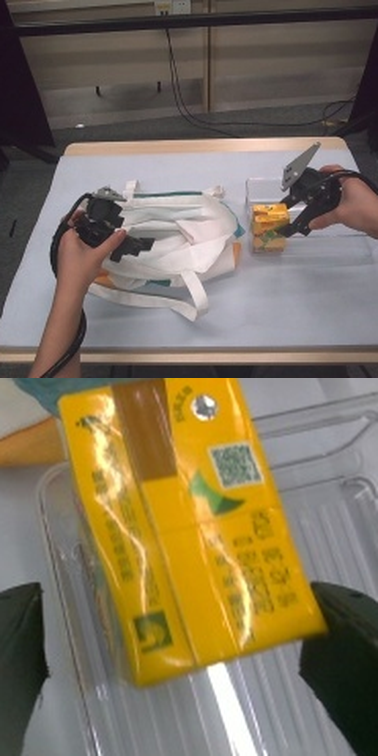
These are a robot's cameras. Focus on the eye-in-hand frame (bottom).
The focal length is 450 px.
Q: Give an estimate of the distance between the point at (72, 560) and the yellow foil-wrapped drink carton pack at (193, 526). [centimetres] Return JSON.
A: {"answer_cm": 10.8}
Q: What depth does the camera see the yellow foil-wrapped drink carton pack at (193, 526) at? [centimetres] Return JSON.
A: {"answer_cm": 10.7}
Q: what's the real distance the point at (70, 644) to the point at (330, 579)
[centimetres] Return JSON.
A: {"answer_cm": 12.3}
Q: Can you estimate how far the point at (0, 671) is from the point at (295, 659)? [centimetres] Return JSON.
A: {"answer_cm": 15.8}
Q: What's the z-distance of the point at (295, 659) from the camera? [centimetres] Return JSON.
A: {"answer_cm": 20.4}
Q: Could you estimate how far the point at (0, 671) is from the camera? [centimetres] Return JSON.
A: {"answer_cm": 6.8}
